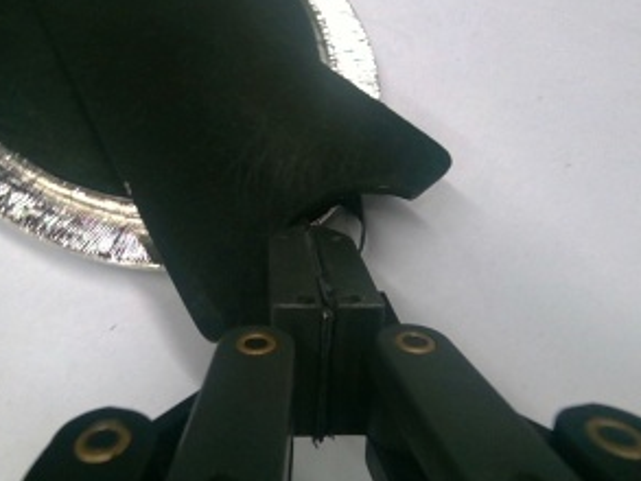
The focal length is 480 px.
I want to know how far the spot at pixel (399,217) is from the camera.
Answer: The range from the camera to the spot at pixel (399,217) is 12.3 cm.
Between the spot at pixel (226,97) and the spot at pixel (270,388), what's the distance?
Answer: Straight-line distance, the spot at pixel (226,97) to the spot at pixel (270,388): 8.0 cm.
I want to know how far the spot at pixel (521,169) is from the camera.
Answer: The camera is separated from the spot at pixel (521,169) by 13.7 cm.
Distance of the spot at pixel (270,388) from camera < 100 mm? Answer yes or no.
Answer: Yes.
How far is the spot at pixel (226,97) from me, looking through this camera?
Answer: The z-distance from the camera to the spot at pixel (226,97) is 11.6 cm.
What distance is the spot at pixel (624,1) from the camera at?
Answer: The spot at pixel (624,1) sits 17.0 cm from the camera.
